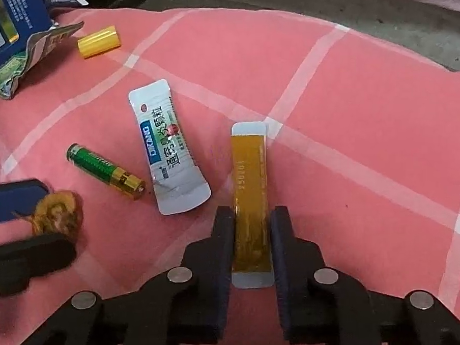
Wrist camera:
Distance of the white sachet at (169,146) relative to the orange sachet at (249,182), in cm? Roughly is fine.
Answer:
4
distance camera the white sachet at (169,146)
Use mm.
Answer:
141
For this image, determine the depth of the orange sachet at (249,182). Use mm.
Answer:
124
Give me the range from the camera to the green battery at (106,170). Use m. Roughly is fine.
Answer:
0.13
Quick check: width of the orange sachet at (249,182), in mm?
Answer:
13
